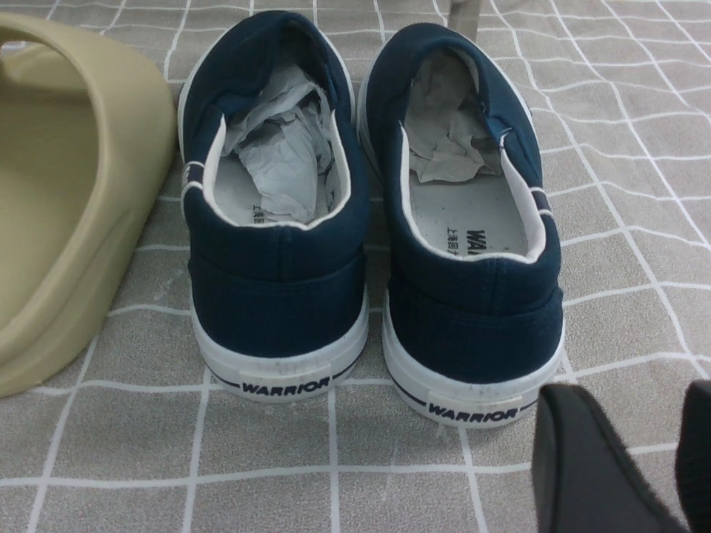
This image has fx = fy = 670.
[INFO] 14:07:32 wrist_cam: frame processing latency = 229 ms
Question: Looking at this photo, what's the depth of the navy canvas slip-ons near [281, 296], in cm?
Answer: The depth is 22.3cm.

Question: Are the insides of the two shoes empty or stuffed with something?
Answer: Stuffed with crumpled paper

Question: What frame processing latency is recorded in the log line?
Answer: 229 ms

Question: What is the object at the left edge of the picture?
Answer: It is a beige, open container with smooth, rounded edges.

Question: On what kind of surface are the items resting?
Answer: A grey cloth with white grid lines

